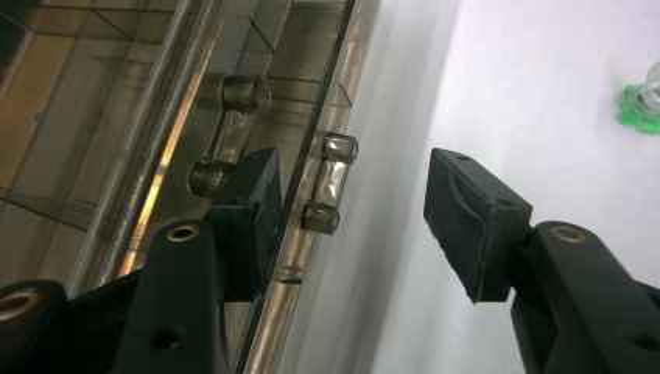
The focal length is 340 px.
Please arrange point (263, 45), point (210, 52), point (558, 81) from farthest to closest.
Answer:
point (558, 81), point (263, 45), point (210, 52)

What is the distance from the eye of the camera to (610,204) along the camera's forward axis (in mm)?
137

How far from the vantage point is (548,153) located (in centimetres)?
14.9

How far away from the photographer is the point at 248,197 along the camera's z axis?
0.08 metres

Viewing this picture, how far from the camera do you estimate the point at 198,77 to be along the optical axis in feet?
0.27

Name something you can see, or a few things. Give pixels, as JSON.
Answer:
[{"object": "box", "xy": [117, 117]}, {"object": "small clear drawer handle", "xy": [329, 183]}]

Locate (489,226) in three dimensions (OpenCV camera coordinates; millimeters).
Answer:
(34, 8, 71)

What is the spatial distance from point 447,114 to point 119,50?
0.485 feet

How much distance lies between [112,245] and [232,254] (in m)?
0.02

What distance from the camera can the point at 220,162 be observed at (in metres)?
0.09

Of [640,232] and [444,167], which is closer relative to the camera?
[444,167]

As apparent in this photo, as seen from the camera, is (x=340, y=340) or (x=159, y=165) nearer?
(x=159, y=165)

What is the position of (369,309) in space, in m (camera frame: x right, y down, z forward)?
(0.018, 0.056, 0.154)

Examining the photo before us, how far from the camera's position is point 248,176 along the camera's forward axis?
8.3cm

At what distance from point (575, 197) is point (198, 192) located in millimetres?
148

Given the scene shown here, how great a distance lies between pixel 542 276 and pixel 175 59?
0.295 feet

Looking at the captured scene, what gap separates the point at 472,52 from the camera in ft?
0.56

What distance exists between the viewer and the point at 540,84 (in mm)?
156
